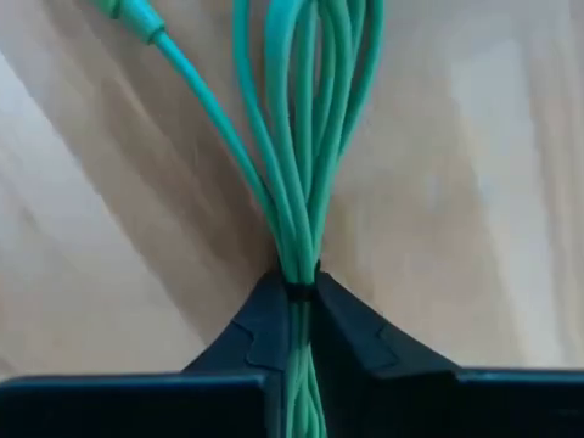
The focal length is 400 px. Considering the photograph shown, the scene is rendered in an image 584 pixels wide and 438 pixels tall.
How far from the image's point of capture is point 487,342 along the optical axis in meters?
0.12

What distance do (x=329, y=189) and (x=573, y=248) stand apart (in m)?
0.07

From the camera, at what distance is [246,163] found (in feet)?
0.29

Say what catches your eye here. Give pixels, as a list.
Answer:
- bundled green USB cable [302, 145]

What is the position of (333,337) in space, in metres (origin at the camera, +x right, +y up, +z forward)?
(0.008, -0.022, 0.075)

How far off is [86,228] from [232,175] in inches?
1.57

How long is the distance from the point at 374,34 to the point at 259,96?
2.7 cm

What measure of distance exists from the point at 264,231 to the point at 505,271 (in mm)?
69

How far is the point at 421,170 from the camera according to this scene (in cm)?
10.1

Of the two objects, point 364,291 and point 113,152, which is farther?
point 364,291

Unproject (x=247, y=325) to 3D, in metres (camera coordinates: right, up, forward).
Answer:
(-0.008, -0.020, 0.073)

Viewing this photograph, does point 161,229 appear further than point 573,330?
No

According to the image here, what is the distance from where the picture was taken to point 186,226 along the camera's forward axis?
0.10m

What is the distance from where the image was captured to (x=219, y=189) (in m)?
0.10

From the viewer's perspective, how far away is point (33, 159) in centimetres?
8.9

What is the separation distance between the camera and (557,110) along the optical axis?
100 mm

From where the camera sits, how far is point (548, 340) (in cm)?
12.4

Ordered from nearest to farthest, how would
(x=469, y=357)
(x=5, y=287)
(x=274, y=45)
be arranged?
(x=274, y=45), (x=5, y=287), (x=469, y=357)
